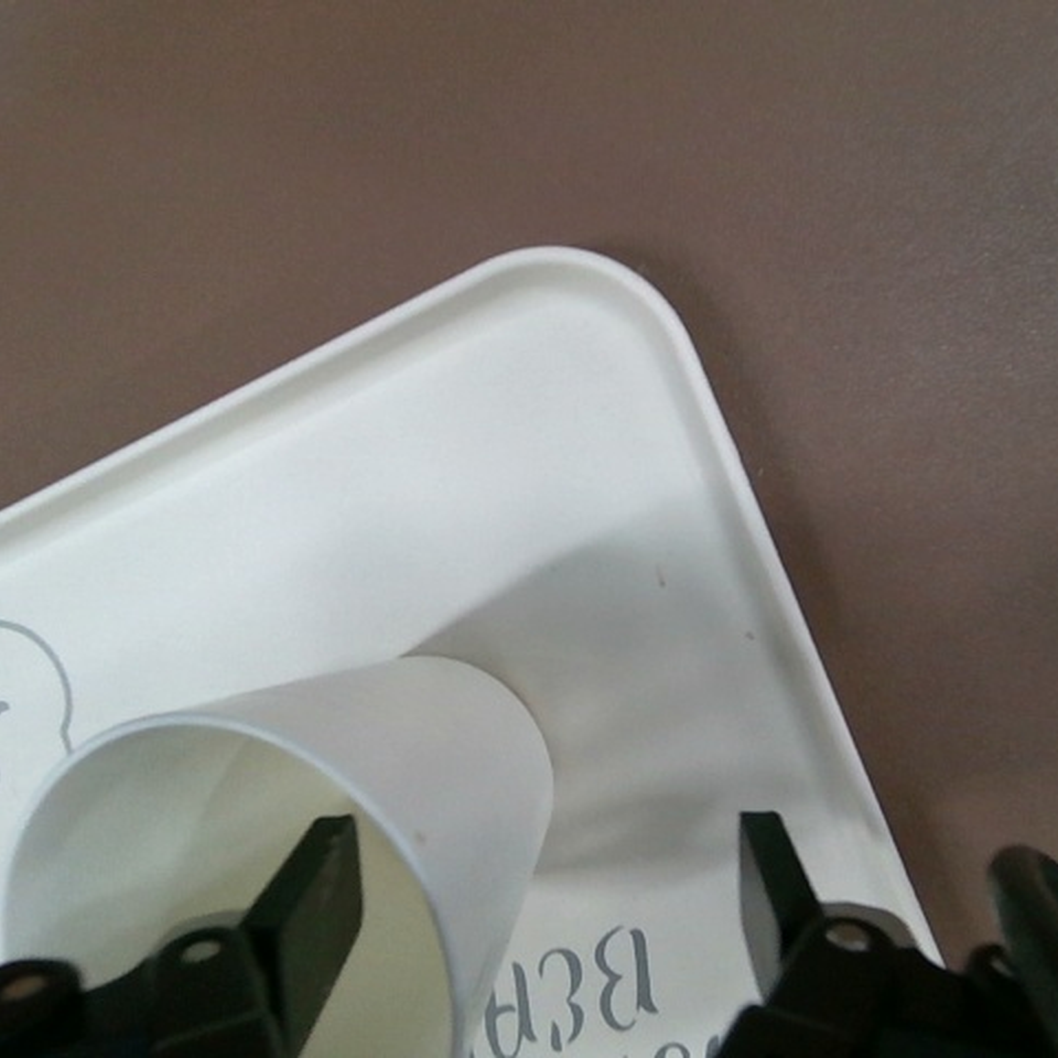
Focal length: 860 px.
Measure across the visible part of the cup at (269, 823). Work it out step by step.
Real size ~ 7.7 cm
Edge pixels: (69, 760), (521, 903)
Size in the image = sqrt((521 - 69)**2 + (903 - 760)**2) = 474 px
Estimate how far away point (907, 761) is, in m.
0.183
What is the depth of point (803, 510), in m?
0.183
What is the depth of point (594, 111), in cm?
18.5
